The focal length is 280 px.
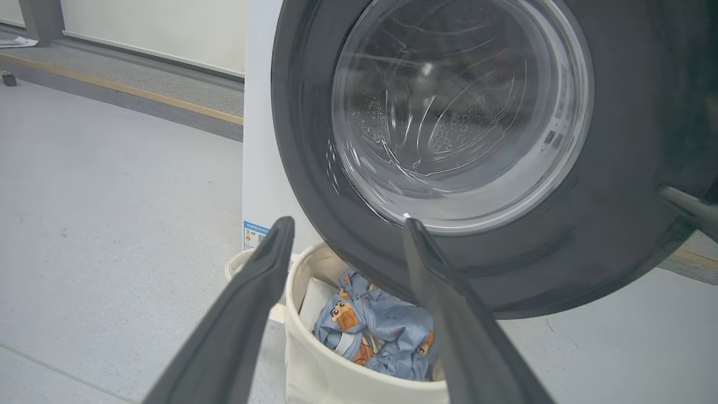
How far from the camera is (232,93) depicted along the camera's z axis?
1353 mm

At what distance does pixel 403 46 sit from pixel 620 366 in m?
0.944

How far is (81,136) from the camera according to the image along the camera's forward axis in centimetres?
101.4

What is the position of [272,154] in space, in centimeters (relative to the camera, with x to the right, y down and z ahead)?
(-15.6, -7.9, 49.7)

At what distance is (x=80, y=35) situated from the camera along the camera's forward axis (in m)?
1.356

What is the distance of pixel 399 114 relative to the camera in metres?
0.448

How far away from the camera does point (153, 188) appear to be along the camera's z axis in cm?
86.6

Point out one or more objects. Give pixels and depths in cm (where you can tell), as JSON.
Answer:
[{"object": "clothes", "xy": [381, 331], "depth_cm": 42.0}, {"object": "door", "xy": [616, 224]}]

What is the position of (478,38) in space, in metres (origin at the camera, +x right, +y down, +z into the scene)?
(0.161, -0.215, 0.362)

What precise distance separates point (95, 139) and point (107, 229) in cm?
58.0

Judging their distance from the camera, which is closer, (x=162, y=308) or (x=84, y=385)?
(x=84, y=385)

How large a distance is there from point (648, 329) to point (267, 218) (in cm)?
117.6

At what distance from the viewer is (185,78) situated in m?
1.362

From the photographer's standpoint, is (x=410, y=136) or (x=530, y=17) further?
(x=410, y=136)

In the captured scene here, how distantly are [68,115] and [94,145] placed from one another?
1.109ft

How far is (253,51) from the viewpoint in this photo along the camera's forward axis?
418 mm

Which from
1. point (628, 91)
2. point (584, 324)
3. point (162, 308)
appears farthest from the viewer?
point (584, 324)

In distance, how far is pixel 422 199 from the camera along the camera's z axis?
1.654ft
